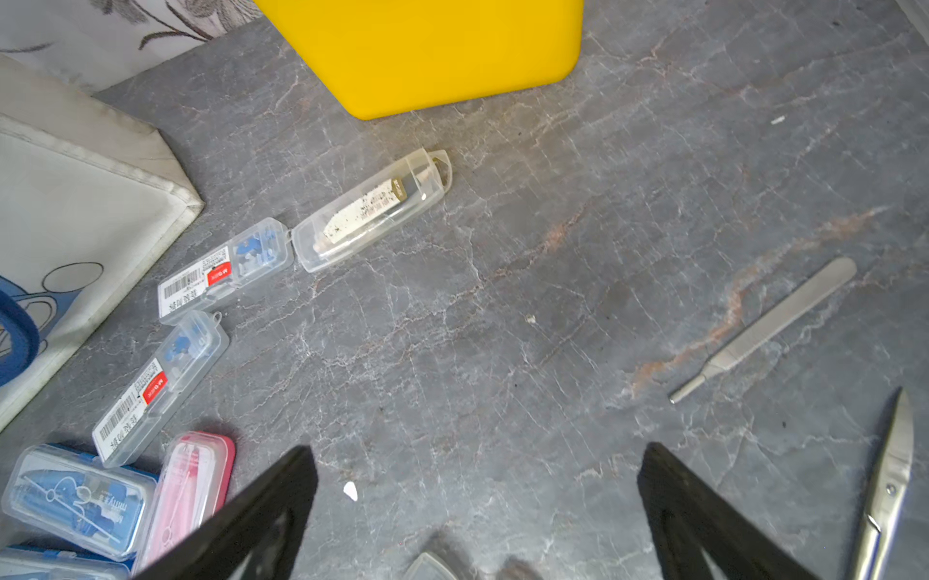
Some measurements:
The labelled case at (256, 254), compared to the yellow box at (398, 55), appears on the left side in the image.
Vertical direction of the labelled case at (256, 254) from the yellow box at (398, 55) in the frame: down
